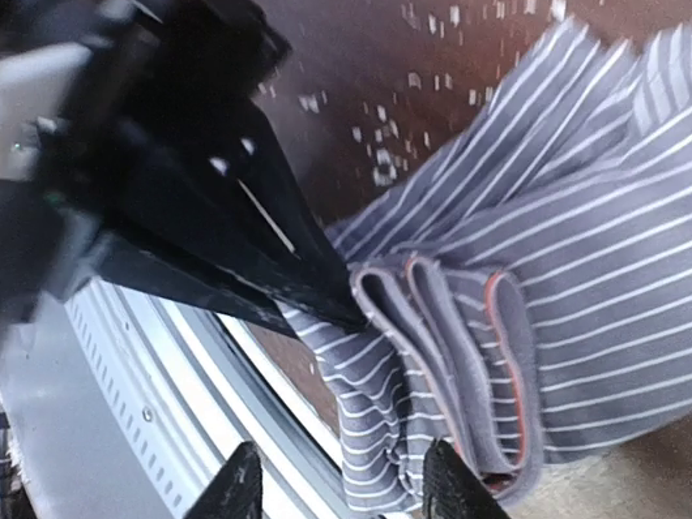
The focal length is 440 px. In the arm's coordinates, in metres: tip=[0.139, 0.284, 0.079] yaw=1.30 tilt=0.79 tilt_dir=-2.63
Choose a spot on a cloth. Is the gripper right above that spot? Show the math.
Cloth: at (547, 283)
Going straight down, the gripper lands at: (425, 412)
Error right in the picture ≈ 0.036 m
Error up in the picture ≈ 0.039 m
Picture right, in the arm's axes = (cos(yaw), sin(yaw)) = (cos(1.30), sin(1.30)) = (0.267, 0.964)
Picture up, in the arm's axes = (-sin(yaw), cos(yaw)) = (-0.964, 0.267)
Move = error right × picture right + error up × picture up = 0.036 × (0.267, 0.964) + 0.039 × (-0.964, 0.267) = (-0.028, 0.045) m
New position = tip + move = (0.139, 0.284) + (-0.028, 0.045) = (0.111, 0.329) m
Length of the move = √((-0.028)² + 0.045²) = 0.053 m
Lined up (within 0.02 m)? 0.053 ≥ 0.02, so no
